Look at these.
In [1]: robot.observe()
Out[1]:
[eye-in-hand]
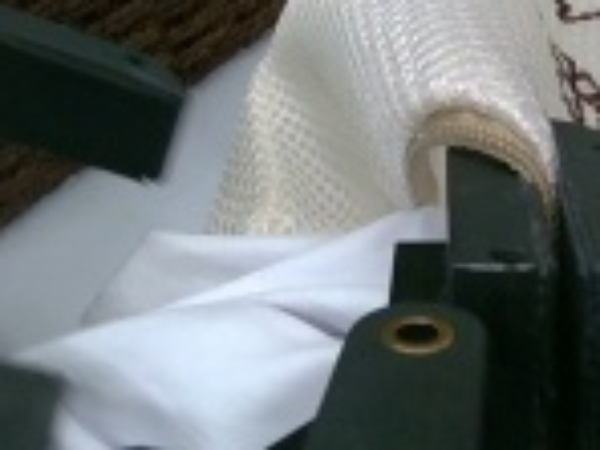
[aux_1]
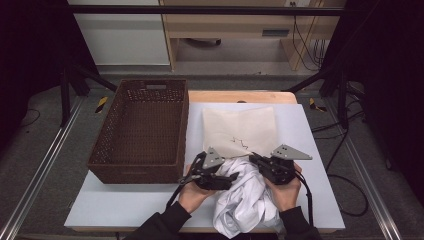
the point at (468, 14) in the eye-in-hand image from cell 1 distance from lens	134 mm.
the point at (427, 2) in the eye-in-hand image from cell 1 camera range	138 mm.
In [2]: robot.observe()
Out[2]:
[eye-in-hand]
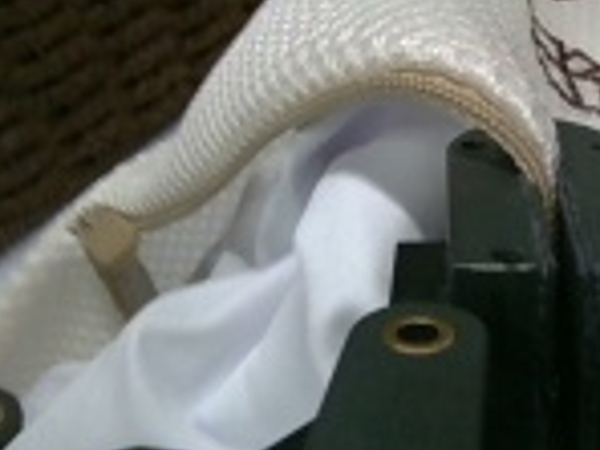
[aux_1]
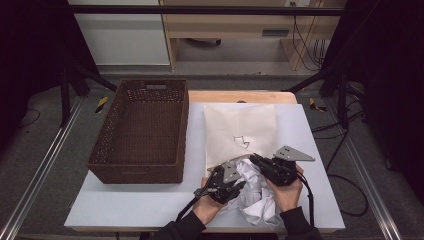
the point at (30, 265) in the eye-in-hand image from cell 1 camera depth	291 mm.
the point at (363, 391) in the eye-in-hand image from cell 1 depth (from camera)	65 mm.
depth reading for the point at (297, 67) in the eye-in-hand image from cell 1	170 mm.
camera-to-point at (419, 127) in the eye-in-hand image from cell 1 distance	111 mm.
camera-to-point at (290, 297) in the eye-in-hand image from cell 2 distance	114 mm.
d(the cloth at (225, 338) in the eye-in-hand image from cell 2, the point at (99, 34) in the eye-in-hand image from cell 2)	204 mm.
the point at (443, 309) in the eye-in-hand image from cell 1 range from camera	74 mm.
